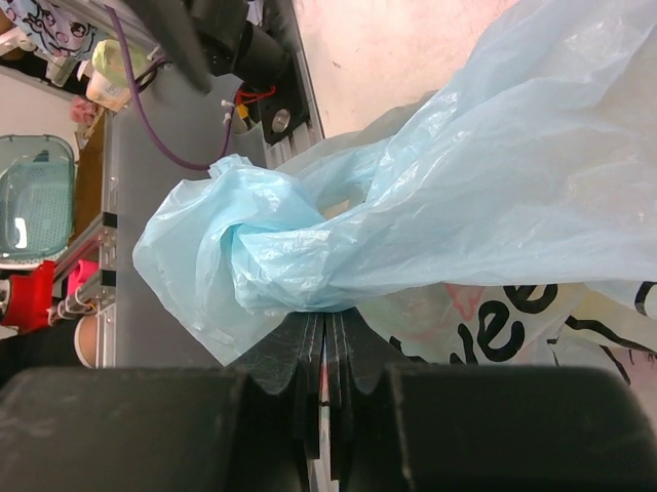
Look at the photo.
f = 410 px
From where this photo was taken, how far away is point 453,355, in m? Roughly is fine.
0.16
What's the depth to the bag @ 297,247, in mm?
108
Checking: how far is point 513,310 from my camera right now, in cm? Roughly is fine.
14
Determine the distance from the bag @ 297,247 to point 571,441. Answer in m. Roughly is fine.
0.08
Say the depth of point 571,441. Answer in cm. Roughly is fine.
3
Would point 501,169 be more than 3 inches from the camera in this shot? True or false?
True.
